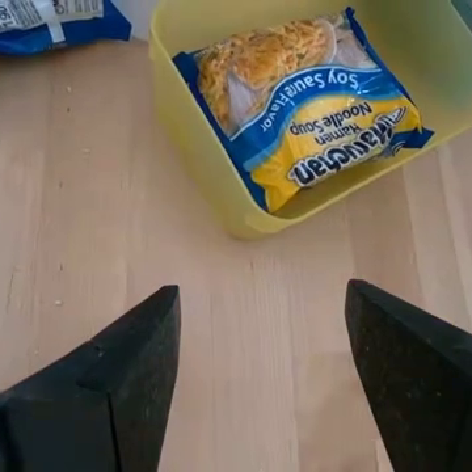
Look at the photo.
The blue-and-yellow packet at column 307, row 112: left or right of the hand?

right

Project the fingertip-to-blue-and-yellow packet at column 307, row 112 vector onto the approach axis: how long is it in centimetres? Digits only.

16.1

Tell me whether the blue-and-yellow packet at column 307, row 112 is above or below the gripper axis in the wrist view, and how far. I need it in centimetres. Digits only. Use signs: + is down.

-3.6

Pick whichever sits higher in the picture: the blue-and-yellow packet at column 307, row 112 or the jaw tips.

the blue-and-yellow packet at column 307, row 112

